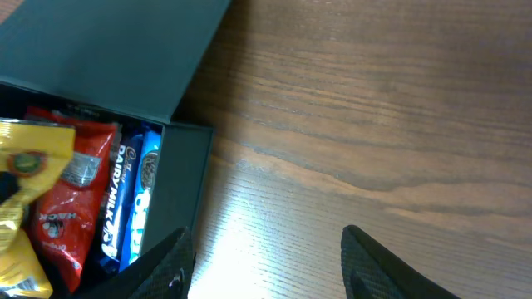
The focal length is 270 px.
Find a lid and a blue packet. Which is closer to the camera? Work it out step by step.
Lid: pixel (105, 53), depth ≈ 21.6 cm
Blue packet: pixel (120, 190), depth ≈ 24.6 cm
Compare the depths: 21.6 < 24.6
Closer: lid
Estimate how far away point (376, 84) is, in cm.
22.9
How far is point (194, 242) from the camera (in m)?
0.27
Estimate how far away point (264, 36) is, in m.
0.25
